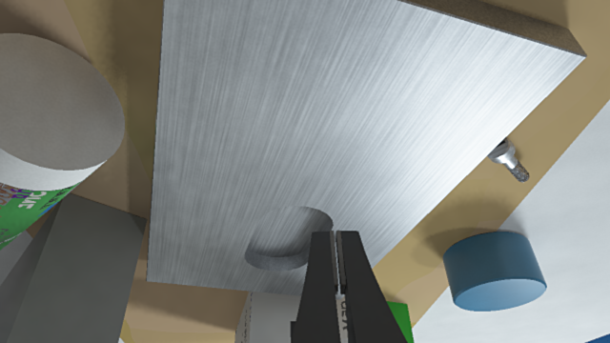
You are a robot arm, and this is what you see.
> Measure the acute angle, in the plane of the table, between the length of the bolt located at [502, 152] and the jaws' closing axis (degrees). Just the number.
48
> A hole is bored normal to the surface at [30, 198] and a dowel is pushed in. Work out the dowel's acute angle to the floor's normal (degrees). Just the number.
25
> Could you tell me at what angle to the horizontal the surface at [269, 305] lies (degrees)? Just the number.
90
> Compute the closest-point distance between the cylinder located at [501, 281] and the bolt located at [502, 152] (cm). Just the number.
6.0
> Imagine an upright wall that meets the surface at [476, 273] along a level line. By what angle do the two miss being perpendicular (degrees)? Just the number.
90
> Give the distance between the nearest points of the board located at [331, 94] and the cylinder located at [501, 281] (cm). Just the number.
4.9
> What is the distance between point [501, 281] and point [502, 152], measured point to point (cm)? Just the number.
9.5
